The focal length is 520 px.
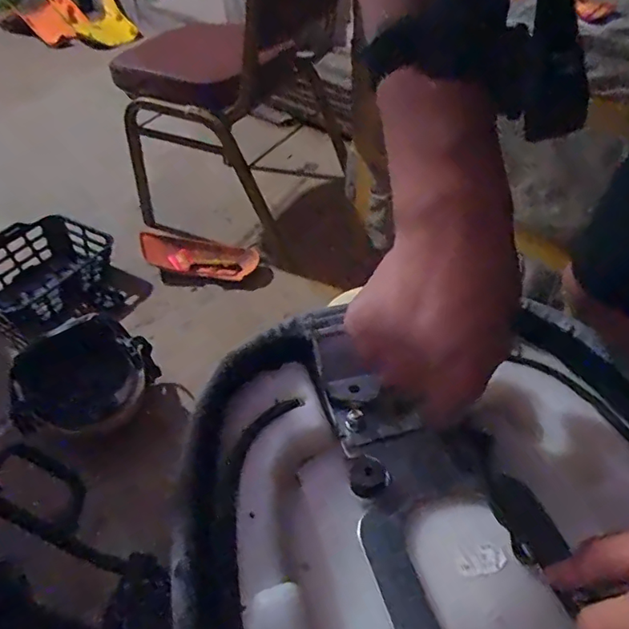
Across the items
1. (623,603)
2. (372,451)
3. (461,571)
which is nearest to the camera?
(623,603)

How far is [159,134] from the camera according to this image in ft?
4.353

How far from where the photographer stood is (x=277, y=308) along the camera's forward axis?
4.789ft

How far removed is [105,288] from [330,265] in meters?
0.587

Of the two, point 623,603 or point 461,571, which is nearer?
point 623,603

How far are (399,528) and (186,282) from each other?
113.0 centimetres

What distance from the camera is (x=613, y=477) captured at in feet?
0.942

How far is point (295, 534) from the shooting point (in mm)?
275

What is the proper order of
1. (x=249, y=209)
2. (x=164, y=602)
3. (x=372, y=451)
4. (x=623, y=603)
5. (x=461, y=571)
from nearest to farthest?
(x=623, y=603) → (x=461, y=571) → (x=372, y=451) → (x=164, y=602) → (x=249, y=209)

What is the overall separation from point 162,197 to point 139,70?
403 millimetres

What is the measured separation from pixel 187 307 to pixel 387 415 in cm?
109.0

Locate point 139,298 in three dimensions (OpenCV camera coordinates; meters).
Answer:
(-0.443, -0.041, 1.319)

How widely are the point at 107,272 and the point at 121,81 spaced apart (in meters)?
0.447

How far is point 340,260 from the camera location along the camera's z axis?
1460mm

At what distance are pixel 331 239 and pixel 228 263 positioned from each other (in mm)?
290

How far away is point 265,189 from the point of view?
4.865ft

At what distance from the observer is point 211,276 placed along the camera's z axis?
1.308 meters

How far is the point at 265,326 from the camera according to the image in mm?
1472

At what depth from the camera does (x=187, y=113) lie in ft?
3.701

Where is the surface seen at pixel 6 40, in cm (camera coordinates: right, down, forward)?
(-61.5, -54.7, 103.9)

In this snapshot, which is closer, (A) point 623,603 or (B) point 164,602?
(A) point 623,603

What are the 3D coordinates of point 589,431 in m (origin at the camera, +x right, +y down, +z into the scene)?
(0.158, 0.067, 0.303)

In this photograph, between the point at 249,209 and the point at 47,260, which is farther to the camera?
the point at 249,209
